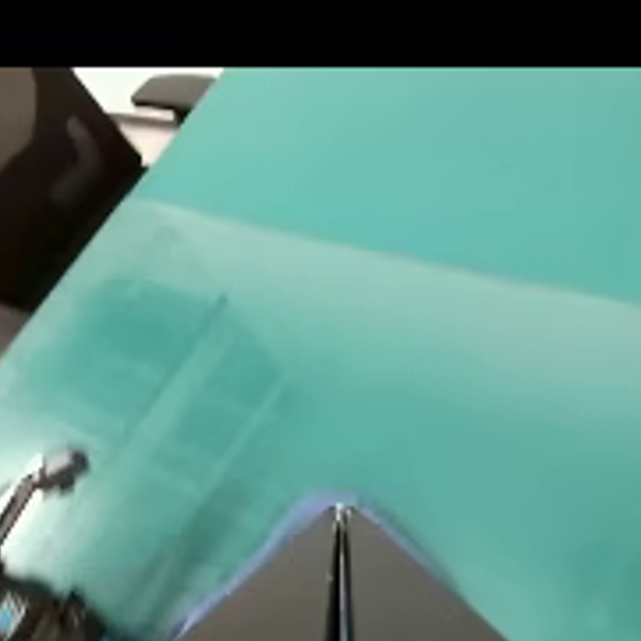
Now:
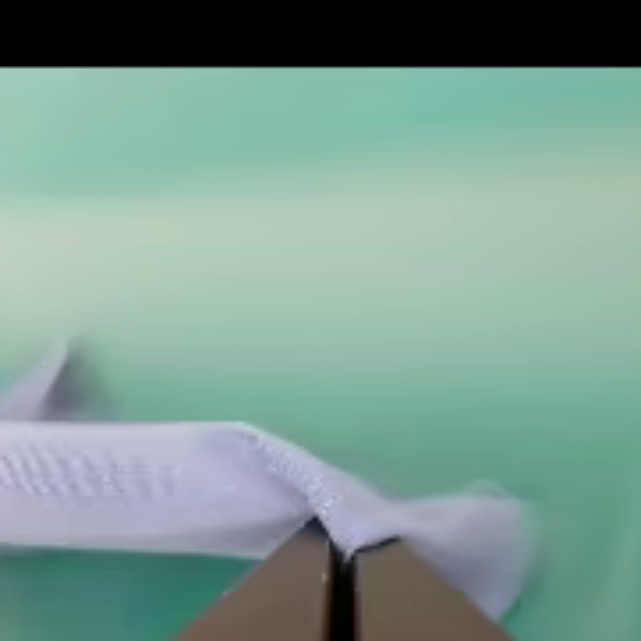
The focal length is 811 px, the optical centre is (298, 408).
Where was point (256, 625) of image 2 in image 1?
on the gripper
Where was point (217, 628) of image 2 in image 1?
on the gripper
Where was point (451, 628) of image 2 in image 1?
on the gripper
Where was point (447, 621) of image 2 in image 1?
on the gripper
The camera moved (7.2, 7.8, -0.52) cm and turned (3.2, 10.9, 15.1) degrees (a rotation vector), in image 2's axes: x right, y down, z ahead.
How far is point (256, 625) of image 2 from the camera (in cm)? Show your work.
Match in image 1: it moves with the camera, so can't triangulate
Depth by eye ≈ 11.3 cm
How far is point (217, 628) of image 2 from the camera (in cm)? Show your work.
Match in image 1: it moves with the camera, so can't triangulate
Depth by eye ≈ 11.6 cm
